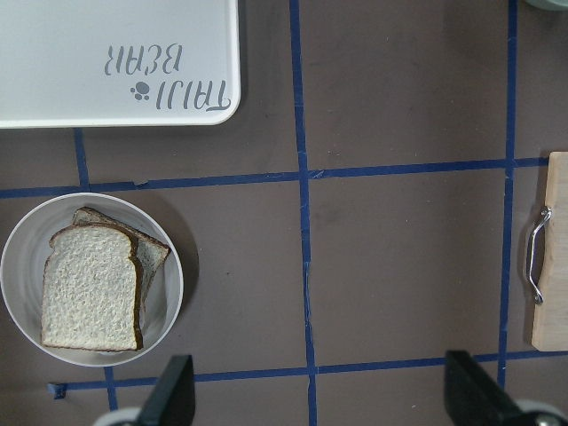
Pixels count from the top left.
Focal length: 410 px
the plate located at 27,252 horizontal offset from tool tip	left: 30.1 centimeters
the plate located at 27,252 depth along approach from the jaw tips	29.7 centimeters
